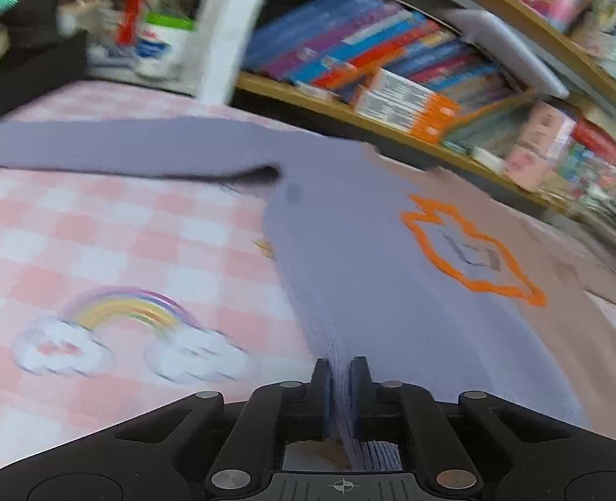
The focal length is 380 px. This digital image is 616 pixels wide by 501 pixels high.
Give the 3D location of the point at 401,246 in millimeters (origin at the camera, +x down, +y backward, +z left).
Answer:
(-3, -293, -73)

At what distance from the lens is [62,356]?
0.133 m

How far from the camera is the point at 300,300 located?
210mm

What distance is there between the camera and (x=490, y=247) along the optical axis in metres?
0.366

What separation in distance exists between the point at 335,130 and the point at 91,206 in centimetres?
44.8

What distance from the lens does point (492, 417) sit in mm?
76

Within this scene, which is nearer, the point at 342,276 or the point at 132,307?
the point at 132,307

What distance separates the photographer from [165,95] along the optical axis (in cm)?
46.7

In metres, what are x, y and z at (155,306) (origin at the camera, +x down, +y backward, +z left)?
(0.026, -0.175, 0.075)

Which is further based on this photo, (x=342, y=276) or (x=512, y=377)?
(x=342, y=276)

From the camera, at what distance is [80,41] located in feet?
1.386

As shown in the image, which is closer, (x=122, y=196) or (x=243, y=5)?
(x=122, y=196)

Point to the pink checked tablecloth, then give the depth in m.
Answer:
[62, 238], 0.188 m

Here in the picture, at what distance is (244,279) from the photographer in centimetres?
21.6

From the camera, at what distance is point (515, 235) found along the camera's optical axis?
17.09 inches

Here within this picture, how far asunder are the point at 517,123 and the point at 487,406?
0.714 meters

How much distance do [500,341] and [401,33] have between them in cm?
53.2

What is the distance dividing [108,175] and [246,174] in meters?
0.120
